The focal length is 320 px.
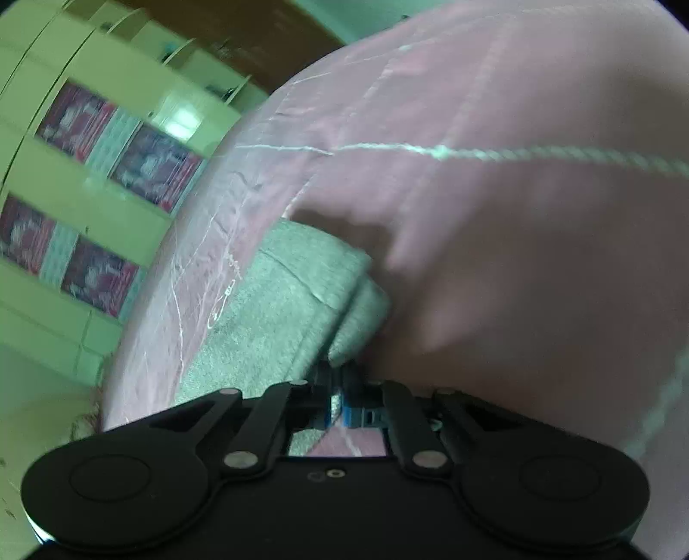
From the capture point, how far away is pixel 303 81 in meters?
0.493

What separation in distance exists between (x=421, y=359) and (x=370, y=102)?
24.0 centimetres

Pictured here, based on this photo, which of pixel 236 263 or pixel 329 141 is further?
pixel 236 263

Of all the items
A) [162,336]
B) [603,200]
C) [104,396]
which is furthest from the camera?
[104,396]

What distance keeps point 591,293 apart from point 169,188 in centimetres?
197.6

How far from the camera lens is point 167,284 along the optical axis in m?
0.628

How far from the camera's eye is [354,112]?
0.885 ft

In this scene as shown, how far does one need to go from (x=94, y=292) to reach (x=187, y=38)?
1863 millimetres

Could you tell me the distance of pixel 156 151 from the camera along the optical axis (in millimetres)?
1497

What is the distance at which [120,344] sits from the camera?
3.449 ft

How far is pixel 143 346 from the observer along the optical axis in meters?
0.595

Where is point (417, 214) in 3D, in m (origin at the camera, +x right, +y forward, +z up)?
(0.039, 0.155, 0.040)

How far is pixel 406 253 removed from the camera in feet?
0.491

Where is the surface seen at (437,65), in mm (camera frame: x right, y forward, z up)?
(77, 198, 181)

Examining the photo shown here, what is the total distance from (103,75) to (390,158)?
6.637ft

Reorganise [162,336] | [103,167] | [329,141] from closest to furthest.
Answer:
[329,141] → [162,336] → [103,167]

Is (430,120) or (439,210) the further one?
(430,120)

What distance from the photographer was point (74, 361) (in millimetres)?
1597

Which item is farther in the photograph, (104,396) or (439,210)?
(104,396)

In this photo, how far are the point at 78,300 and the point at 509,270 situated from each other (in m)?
2.203

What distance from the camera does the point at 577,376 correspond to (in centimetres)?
7.4

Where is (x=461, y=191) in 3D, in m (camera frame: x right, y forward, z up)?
(0.057, 0.137, 0.048)

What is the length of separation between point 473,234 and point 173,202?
6.306 feet
